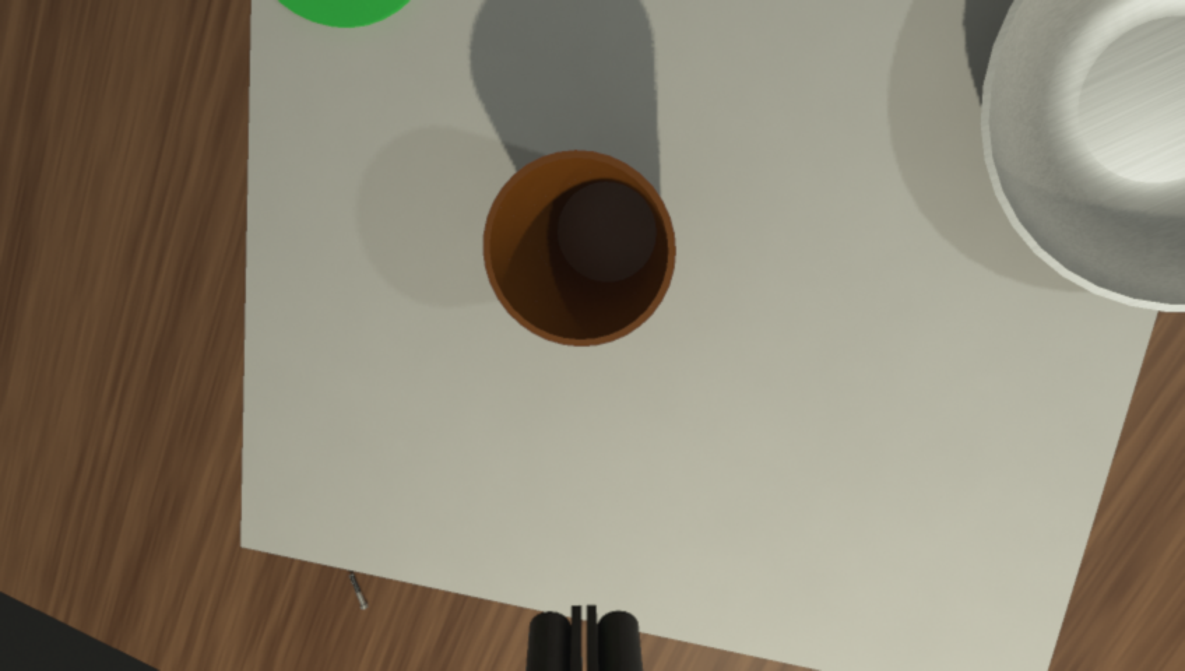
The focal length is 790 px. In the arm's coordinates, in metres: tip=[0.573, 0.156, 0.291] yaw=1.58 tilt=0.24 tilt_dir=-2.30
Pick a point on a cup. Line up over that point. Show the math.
Cup: at (579, 248)
Where the gripper would land: (682, 314)
Gap right in the image ≈ -0.051 m
Gap up in the image ≈ 0.033 m
Image right, in the arm's axes = (cos(yaw), sin(yaw)) = (cos(1.58), sin(1.58)) = (-0.009, 1.000)
Image up, in the arm's axes = (-sin(yaw), cos(yaw)) = (-1.000, -0.009)
Move = gap right * image right + gap up * image up = -0.051 * (-0.009, 1.000) + 0.033 * (-1.000, -0.009) = (-0.033, -0.051) m
New position = tip + move = (0.573, 0.156) + (-0.033, -0.051) = (0.540, 0.105) m
Distance to move = sqrt((-0.033)^2 + (-0.051)^2) = 0.061 m
Lined up to begin with (within 0.02 m)? 0.061 >= 0.02, so no
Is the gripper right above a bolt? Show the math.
Bolt: at (358, 592)
Where the gripper would land: (682, 314)
Gap right in the image ≈ -0.184 m
Gap up in the image ≈ -0.168 m
Image right, in the arm's axes = (cos(yaw), sin(yaw)) = (cos(1.58), sin(1.58)) = (-0.009, 1.000)
Image up, in the arm's axes = (-sin(yaw), cos(yaw)) = (-1.000, -0.009)
Move = gap right * image right + gap up * image up = -0.184 * (-0.009, 1.000) + (-0.168) * (-1.000, -0.009) = (0.170, -0.182) m
New position = tip + move = (0.573, 0.156) + (0.170, -0.182) = (0.743, -0.026) m
Distance to move = sqrt(0.170^2 + (-0.182)^2) = 0.249 m
Lined up (within 0.02 m)? 0.249 >= 0.02, so no
